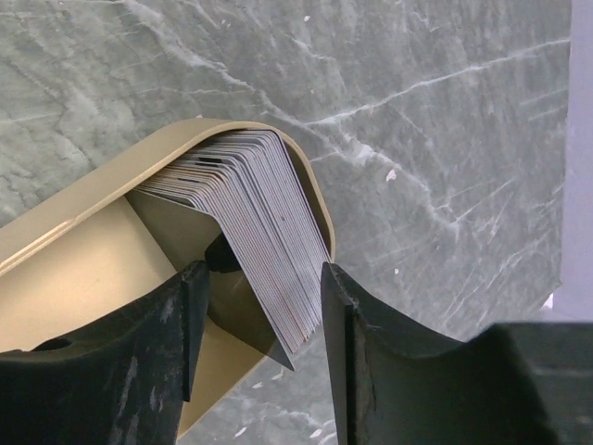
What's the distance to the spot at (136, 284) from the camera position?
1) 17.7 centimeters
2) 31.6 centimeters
1

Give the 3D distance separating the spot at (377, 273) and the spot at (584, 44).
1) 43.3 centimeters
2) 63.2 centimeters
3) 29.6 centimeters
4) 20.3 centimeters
3

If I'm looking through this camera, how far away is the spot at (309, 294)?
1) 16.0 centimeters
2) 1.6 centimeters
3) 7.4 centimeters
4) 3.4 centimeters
1

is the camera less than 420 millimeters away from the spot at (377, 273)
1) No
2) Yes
2

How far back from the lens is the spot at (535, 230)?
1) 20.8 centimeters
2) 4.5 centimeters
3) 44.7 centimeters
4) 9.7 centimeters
3

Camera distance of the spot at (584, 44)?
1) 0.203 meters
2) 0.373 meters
2

